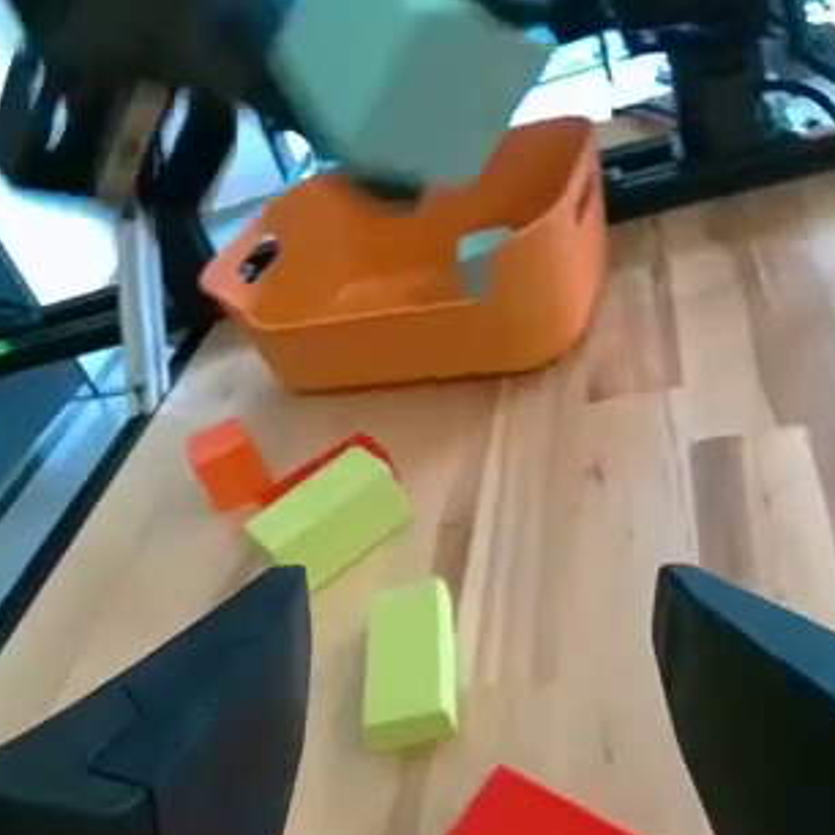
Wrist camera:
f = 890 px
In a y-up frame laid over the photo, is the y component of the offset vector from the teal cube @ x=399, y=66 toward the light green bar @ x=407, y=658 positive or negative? negative
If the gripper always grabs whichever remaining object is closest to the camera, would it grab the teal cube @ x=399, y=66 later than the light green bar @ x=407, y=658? no
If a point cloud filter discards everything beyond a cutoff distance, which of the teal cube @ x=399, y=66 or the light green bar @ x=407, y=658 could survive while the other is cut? the teal cube
